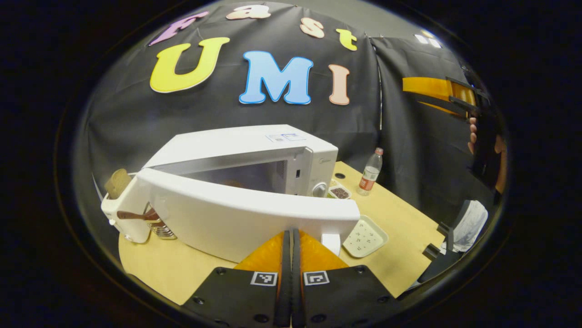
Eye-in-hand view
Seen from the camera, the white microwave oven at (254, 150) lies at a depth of 275 millimeters.
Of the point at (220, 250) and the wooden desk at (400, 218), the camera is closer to the point at (220, 250).
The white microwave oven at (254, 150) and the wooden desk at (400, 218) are 620 millimeters apart.
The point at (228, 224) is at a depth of 147 millimeters.
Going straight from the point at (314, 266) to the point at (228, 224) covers 113 millimeters.
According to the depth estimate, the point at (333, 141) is 827 millimeters from the camera.
